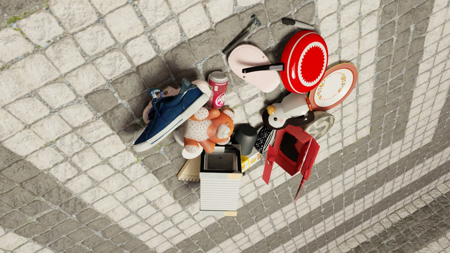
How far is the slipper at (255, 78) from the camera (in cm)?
104.6
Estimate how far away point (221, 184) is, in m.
1.142
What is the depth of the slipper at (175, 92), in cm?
99.2
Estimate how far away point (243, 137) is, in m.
1.191
